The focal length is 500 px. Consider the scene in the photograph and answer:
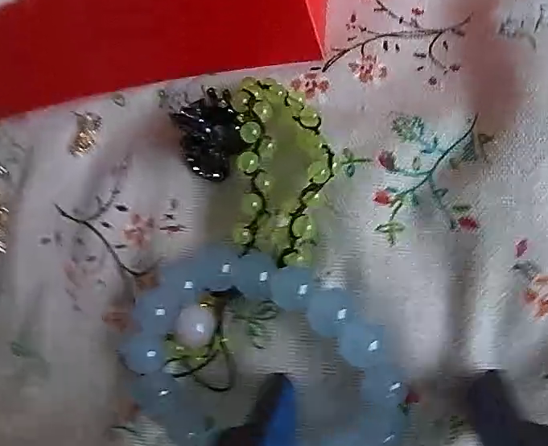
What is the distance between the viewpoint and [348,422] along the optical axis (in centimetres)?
11.6

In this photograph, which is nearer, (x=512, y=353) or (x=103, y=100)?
(x=512, y=353)

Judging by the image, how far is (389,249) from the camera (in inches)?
4.88

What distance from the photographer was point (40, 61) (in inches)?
6.09

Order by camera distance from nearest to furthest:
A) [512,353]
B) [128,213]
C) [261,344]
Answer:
[512,353], [261,344], [128,213]

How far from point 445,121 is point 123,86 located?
112 millimetres

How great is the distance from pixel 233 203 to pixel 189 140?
2.3cm

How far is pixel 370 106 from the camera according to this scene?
0.462 feet

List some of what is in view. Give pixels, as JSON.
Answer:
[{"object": "blue bead bracelet", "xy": [304, 361]}]

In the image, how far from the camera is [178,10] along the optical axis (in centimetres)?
13.3

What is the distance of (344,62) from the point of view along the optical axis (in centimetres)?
15.0

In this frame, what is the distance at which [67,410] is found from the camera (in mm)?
141

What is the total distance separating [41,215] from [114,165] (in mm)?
36

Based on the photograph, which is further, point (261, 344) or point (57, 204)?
point (57, 204)

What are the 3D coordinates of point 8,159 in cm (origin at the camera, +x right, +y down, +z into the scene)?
(-11.0, -2.7, 18.2)

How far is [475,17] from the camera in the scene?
0.457ft

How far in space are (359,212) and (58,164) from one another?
113 mm

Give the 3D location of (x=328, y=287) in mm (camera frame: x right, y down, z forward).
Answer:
(14, 16, 126)
